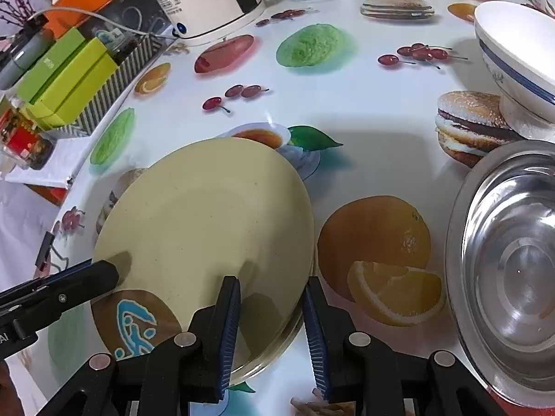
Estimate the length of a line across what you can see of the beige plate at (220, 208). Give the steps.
Physical size: about 10.3 cm
Edge pixels: (170, 309), (278, 154)
Apparent size = sqrt((278 - 170)^2 + (309 - 154)^2) = 189 px
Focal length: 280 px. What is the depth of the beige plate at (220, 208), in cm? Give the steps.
Depth = focal length * physical size / apparent size = 280 * 10.3 / 189 = 15.3 cm
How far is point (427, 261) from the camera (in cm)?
13.4
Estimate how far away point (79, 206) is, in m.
0.287
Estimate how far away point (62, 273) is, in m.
0.153
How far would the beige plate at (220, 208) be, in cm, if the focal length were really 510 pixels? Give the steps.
Depth = focal length * physical size / apparent size = 510 * 10.3 / 189 = 27.8 cm
